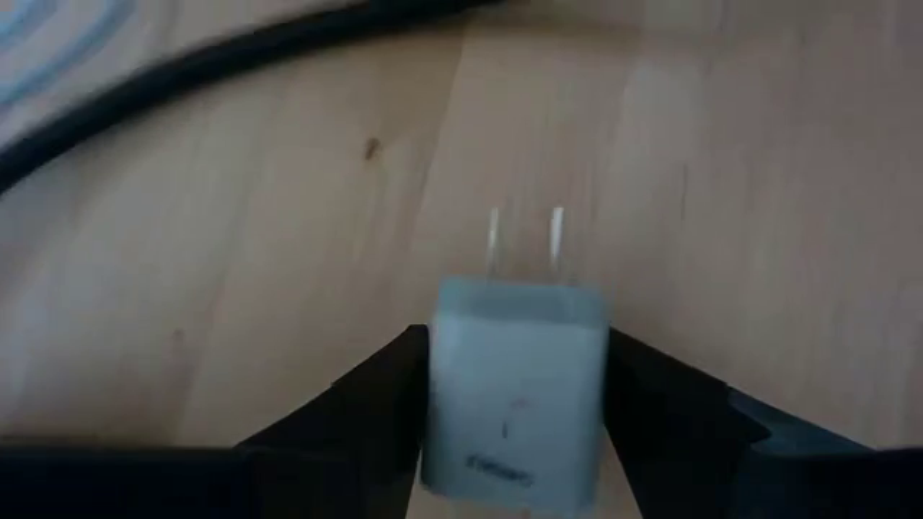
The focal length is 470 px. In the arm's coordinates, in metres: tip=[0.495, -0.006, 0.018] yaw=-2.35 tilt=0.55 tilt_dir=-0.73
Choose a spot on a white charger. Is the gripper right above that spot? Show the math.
White charger: pixel (515, 389)
Going straight down, the gripper lands at: (508, 345)
Error right in the picture: about -0.001 m
Error up in the picture: about -0.008 m
Picture right, in the arm's axes = (cos(yaw), sin(yaw)) = (cos(-2.35), sin(-2.35)) = (-0.703, -0.711)
Picture up, in the arm's axes = (-sin(yaw), cos(yaw)) = (0.711, -0.703)
Move = error right * picture right + error up * picture up = -0.001 * (-0.703, -0.711) + (-0.008) * (0.711, -0.703) = (-0.005, 0.006) m
New position = tip + move = (0.495, -0.006) + (-0.005, 0.006) = (0.490, 0.000) m
Length of the move = sqrt((-0.005)^2 + 0.006^2) = 0.008 m
Lined up (within 0.02 m)? 0.008 < 0.02, so yes
